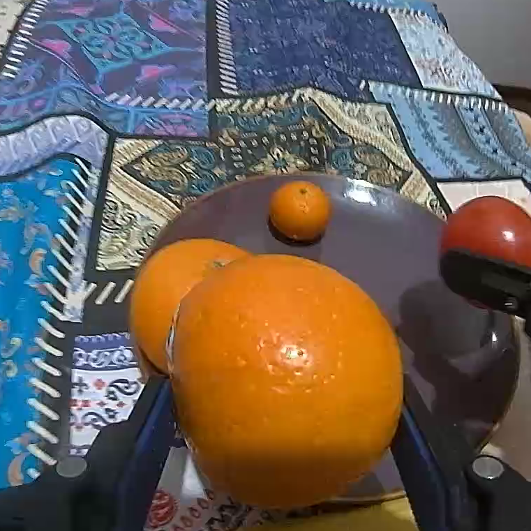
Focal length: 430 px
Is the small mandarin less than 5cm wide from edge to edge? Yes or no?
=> Yes
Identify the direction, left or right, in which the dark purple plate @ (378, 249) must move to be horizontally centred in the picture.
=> Left
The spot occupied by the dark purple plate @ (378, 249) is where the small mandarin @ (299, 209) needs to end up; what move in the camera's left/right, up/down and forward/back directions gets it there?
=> Right 4.7cm, then down 2.1cm, then forward 1.6cm
